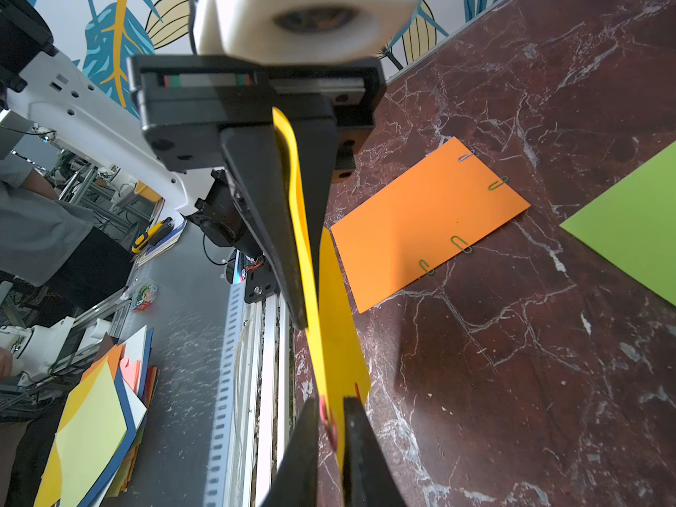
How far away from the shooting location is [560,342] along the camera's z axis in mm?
238

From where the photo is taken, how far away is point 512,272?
0.28 metres

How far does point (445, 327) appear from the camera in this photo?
0.29 m

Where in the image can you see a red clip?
(325, 418)

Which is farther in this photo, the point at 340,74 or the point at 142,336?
the point at 142,336

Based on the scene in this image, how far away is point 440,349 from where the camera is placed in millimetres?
284

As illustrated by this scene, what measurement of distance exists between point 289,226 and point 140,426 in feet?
1.74

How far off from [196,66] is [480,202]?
0.31 metres

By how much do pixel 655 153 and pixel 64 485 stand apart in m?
0.86

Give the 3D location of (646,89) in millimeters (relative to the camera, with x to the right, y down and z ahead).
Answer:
(302, -150, 288)

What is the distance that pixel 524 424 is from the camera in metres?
0.23

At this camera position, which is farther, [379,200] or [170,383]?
[170,383]

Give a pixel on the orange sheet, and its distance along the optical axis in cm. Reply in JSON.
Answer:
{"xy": [422, 220], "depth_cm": 35.9}

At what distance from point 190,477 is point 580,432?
1.415ft

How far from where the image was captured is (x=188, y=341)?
0.51 meters

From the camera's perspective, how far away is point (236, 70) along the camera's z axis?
10.6 cm

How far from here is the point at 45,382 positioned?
750 mm

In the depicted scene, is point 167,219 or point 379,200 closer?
point 379,200

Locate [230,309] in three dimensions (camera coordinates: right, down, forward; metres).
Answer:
(-0.188, 0.089, 0.488)
